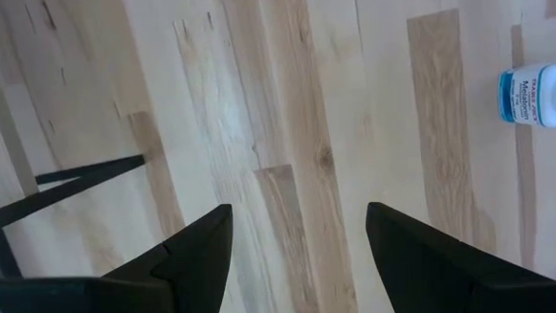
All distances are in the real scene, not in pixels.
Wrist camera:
Point column 554, row 21 lies at a distance from point column 449, row 279 of about 34.3cm.
Point column 74, row 130 appears at a camera distance of 33.4cm.
Measured from the camera, point column 406, row 179 is 32.4cm away.
Out of point column 554, row 21 and point column 449, row 279, closest to the camera is point column 449, row 279.
Measured in 3D, the distance from point column 104, row 267 to point column 443, row 228 is 39.5cm.
The distance from the camera to point column 443, row 228 is 33.4cm.
